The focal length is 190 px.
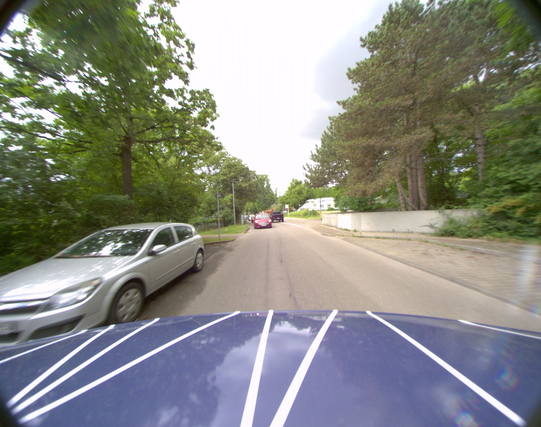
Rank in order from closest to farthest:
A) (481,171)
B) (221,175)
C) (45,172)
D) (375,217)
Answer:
(45,172), (375,217), (481,171), (221,175)

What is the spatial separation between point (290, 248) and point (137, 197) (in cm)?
777

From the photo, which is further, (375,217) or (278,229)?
(278,229)

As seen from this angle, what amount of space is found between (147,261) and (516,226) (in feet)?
35.9

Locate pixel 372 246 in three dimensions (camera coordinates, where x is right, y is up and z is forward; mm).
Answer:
(4342, -1341, 8151)

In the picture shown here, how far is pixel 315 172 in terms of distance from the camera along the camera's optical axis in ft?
85.7

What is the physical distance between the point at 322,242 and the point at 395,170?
15.5 feet

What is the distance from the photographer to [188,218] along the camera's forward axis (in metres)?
10.8

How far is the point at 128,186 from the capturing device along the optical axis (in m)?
7.78

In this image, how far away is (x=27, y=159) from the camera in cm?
409

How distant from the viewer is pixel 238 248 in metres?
9.52

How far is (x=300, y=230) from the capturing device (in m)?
16.9

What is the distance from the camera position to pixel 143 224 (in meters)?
7.72

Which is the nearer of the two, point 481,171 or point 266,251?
point 266,251

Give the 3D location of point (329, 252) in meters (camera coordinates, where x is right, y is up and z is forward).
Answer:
(2.35, -1.49, 7.67)

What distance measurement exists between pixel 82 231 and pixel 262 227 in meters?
14.9

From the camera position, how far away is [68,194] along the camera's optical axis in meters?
4.58

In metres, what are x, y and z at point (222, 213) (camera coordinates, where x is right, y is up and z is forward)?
(-6.66, 0.26, 25.71)

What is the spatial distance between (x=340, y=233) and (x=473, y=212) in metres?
6.10

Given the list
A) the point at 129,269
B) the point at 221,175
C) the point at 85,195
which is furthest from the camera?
the point at 221,175

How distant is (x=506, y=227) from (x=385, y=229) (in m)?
4.23

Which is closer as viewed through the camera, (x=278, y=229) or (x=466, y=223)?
(x=466, y=223)

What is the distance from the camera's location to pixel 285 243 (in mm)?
10415
